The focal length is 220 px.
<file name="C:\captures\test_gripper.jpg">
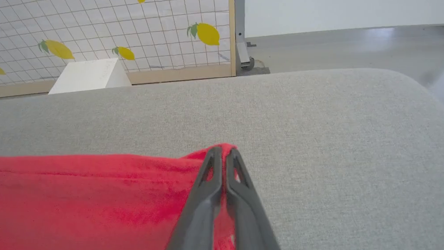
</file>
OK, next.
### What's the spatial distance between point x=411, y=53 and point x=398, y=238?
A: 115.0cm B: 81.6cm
A

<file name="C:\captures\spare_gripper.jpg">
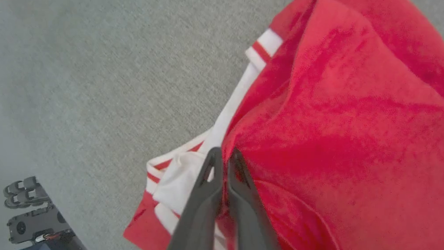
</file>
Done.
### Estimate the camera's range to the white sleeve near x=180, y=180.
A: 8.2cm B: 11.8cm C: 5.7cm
B

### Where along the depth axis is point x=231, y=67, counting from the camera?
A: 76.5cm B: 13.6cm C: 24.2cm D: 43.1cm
B

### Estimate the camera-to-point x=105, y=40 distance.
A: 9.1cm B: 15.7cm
B

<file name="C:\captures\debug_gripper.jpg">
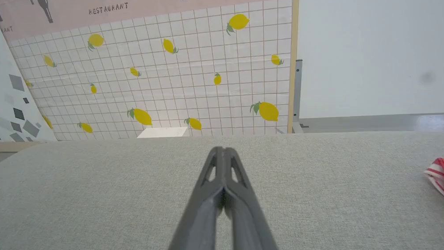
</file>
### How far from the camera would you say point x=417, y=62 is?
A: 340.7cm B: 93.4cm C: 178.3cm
B

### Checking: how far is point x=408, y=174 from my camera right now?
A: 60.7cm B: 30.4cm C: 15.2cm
B

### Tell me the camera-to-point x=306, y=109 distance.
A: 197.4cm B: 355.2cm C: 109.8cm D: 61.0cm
C

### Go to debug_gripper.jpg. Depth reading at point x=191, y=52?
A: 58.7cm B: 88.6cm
B

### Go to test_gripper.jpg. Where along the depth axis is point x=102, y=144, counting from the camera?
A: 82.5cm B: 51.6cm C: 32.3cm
C

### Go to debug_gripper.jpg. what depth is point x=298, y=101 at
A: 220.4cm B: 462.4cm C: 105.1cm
C

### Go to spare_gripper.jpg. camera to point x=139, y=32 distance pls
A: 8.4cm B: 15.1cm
B

